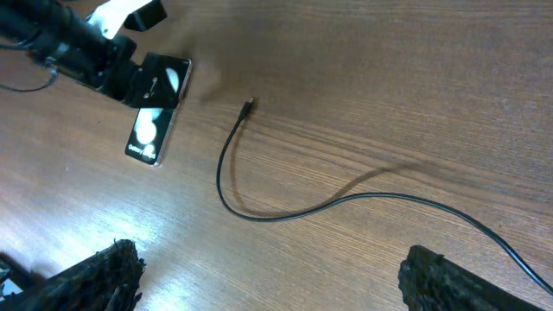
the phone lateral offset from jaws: Left: 18.4 centimeters.
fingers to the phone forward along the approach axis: 32.3 centimeters.
